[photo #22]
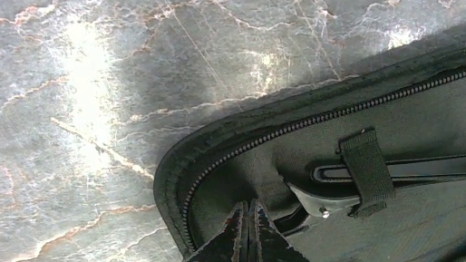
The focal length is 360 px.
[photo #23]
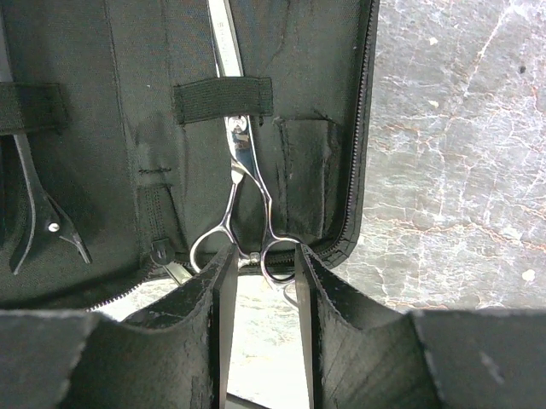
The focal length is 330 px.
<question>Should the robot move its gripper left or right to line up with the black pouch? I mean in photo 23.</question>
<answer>left</answer>
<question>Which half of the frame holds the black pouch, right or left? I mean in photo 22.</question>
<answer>right</answer>
